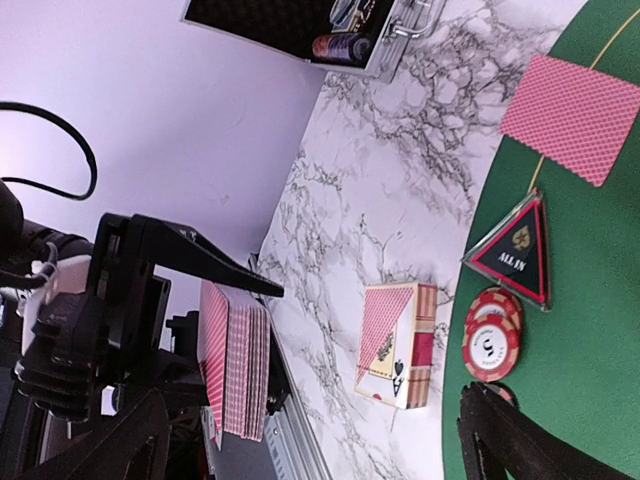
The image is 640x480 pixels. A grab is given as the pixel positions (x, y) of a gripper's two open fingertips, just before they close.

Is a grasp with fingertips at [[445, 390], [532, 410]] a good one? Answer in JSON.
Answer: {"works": false, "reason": "misses"}

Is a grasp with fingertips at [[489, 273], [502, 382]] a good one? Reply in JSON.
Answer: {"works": false, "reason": "finger_hits_object"}

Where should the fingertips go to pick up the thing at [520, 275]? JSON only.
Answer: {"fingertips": [[456, 346], [568, 278]]}

